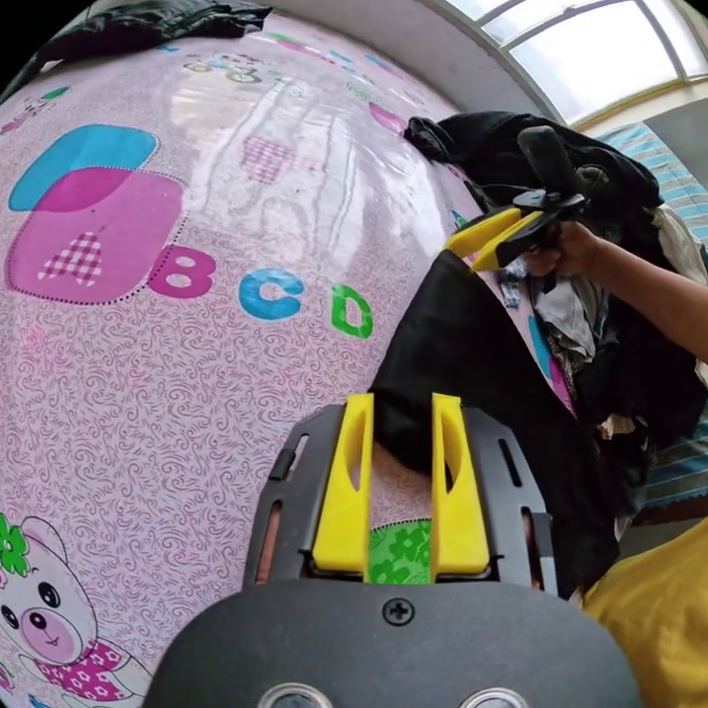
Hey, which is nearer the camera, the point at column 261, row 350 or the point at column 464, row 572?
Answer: The point at column 464, row 572.
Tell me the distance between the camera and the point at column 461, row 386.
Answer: 0.267 m.
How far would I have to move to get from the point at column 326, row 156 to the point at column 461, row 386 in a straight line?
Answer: 0.360 m.
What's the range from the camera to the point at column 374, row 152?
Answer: 0.433 m.
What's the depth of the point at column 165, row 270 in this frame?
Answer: 0.190 m.
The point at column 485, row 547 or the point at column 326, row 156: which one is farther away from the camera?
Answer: The point at column 326, row 156.
